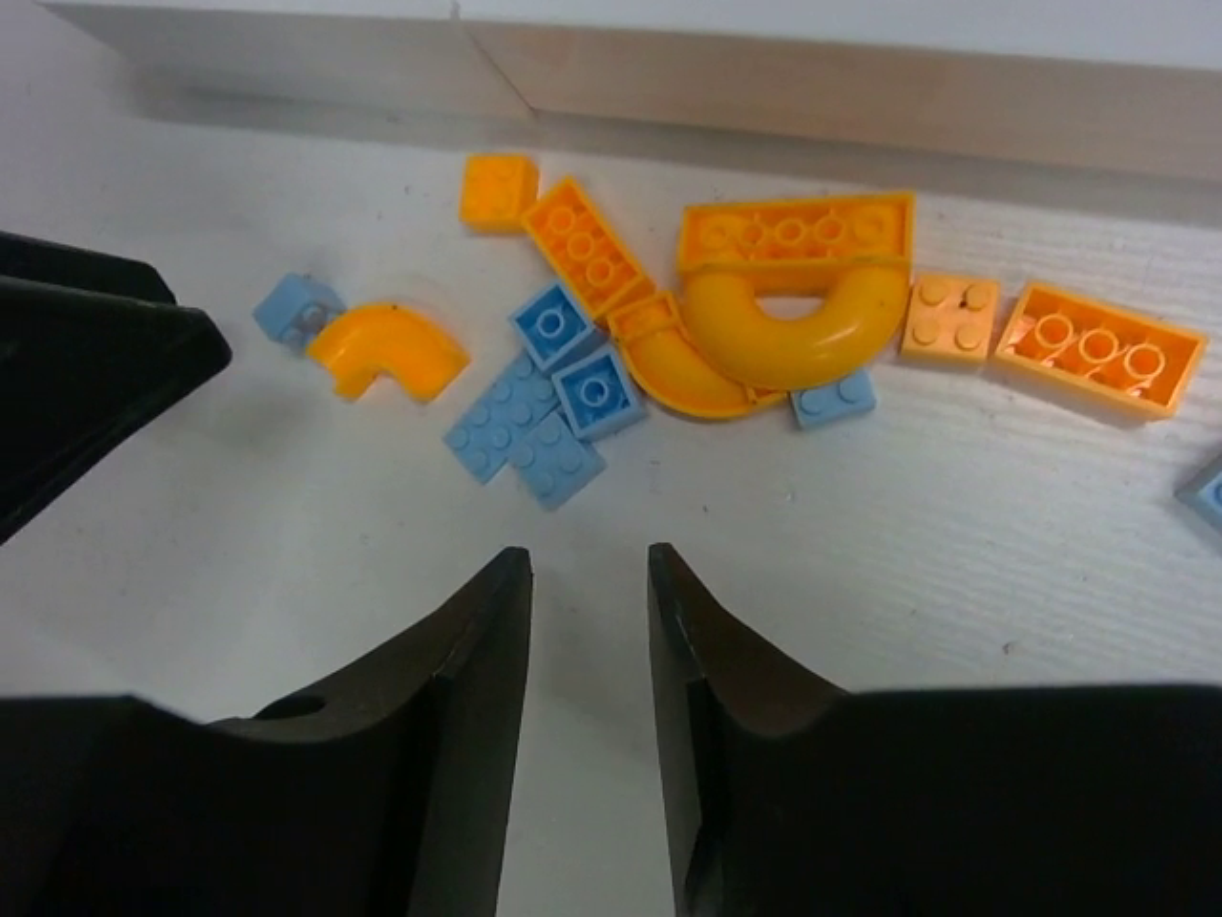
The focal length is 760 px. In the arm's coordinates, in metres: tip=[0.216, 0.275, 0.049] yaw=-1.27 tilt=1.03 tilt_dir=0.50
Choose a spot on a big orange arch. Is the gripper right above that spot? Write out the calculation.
Big orange arch: at (793, 337)
Where the gripper would land: (630, 560)
Offset right in the image ≈ 0.040 m
Offset up in the image ≈ 0.045 m
Image right, in the arm's axes = (cos(yaw), sin(yaw)) = (cos(-1.27), sin(-1.27)) = (0.296, -0.955)
Image up, in the arm's axes = (-sin(yaw), cos(yaw)) = (0.955, 0.296)
Move = offset right × image right + offset up × image up = 0.040 × (0.296, -0.955) + 0.045 × (0.955, 0.296) = (0.055, -0.025) m
Goal = tip + move = (0.216, 0.275) + (0.055, -0.025) = (0.271, 0.250) m
Length of the move = √(0.055² + (-0.025)²) = 0.060 m
Lined up (within 0.02 m)? 0.060 ≥ 0.02, so no
